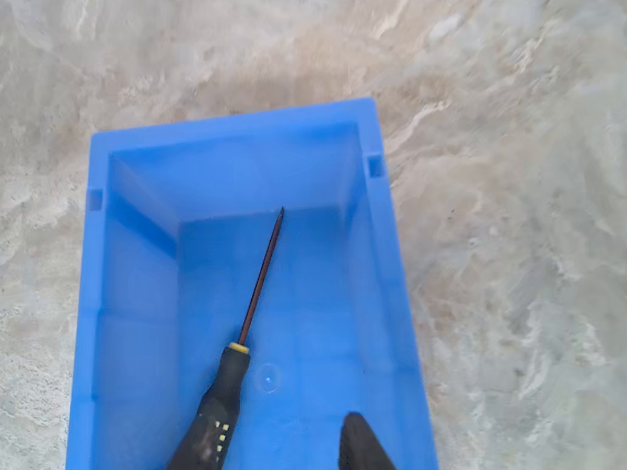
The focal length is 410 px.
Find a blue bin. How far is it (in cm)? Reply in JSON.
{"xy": [192, 185], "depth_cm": 25.9}
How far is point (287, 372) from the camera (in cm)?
27.3
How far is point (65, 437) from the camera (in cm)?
28.0
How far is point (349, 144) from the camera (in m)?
0.225
